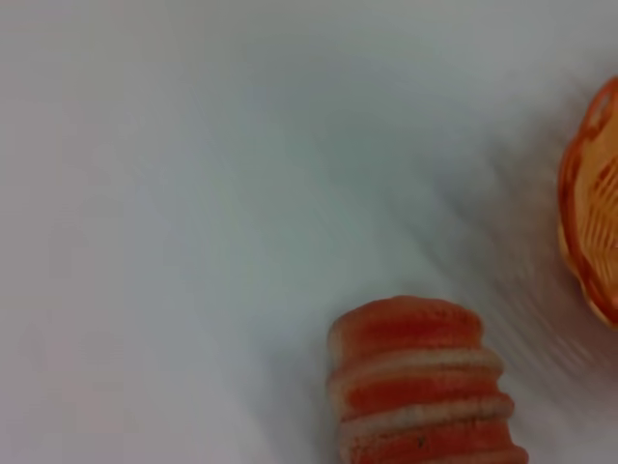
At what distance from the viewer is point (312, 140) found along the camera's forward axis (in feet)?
0.828

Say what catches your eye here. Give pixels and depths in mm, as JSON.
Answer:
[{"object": "loaf", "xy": [420, 388], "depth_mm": 177}]

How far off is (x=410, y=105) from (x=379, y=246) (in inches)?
2.82

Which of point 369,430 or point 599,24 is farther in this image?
point 599,24

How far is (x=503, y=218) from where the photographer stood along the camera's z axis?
253 mm

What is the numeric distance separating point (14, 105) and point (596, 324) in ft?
0.819

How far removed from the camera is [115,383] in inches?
8.00

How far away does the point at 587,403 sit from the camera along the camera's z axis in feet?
0.747

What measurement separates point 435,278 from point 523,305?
38 mm

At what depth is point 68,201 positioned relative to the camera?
225 mm

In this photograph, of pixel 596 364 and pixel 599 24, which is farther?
pixel 599 24

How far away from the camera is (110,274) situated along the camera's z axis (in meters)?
0.217

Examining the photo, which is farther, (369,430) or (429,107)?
(429,107)

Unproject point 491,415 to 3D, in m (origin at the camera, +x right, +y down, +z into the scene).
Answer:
(0.058, 0.056, 0.183)

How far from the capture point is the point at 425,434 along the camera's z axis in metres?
0.173

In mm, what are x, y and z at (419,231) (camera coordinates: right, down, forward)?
(49, -1, 244)

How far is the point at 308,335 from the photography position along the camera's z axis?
0.722 ft

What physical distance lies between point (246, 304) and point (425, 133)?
112mm
